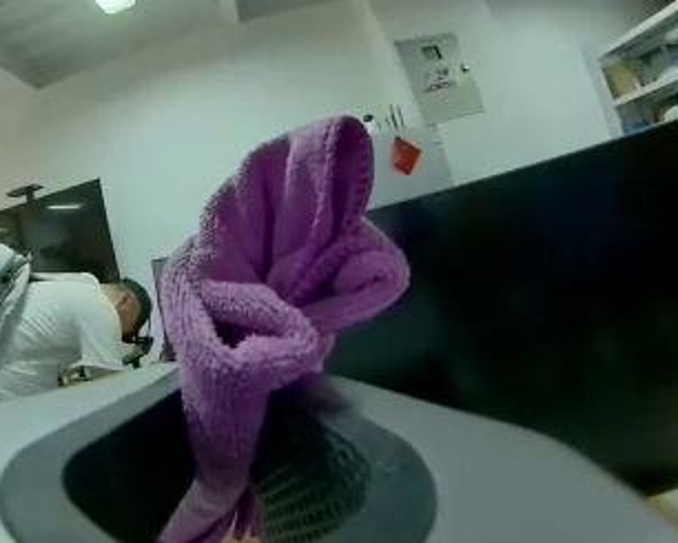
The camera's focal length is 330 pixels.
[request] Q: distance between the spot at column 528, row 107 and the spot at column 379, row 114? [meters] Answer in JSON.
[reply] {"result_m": 1.01}
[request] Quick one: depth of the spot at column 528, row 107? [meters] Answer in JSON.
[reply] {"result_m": 2.04}
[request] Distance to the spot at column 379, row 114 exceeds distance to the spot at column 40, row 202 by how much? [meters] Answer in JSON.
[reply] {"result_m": 0.66}
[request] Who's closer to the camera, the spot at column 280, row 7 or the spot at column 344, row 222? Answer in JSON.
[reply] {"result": "spot at column 344, row 222"}
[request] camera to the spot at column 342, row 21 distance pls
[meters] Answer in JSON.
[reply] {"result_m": 1.94}
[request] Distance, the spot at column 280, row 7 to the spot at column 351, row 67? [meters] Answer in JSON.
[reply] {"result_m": 0.67}
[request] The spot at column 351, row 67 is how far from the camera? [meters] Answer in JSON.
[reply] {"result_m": 1.99}
